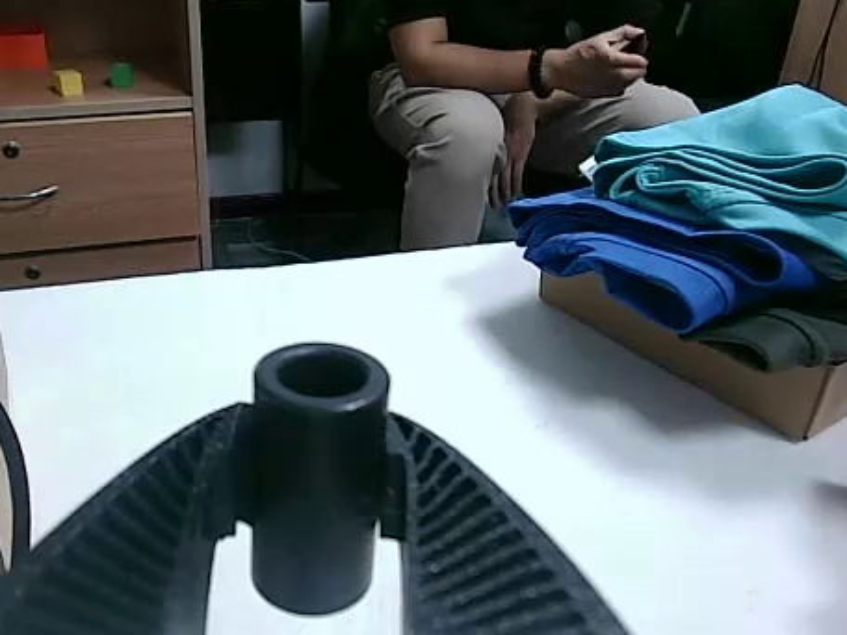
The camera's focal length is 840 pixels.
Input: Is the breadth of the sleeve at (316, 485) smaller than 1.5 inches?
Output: yes
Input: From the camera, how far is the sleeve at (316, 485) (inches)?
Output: 4.8 inches
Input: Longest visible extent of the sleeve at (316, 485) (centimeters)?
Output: 4.3 centimeters
